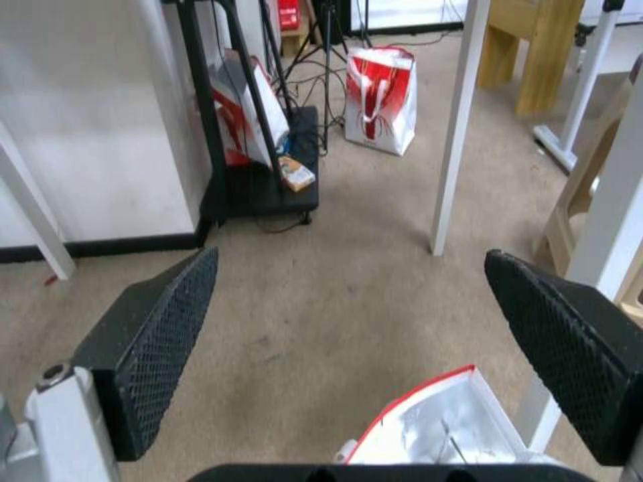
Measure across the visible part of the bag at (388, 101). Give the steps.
True size ≈ 30.6 cm
Edges: (346, 101), (416, 101)
Size in the image = 416 − 346 = 70 px
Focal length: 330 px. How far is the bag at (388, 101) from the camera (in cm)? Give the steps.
Depth = focal length × true size / size in the image = 330 × 30.6 / 70 = 144.3 cm
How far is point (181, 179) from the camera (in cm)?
101.3
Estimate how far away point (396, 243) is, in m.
1.10
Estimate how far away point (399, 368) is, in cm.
79.6
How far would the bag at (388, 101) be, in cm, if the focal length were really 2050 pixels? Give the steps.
Depth = focal length × true size / size in the image = 2050 × 30.6 / 70 = 896.1 cm
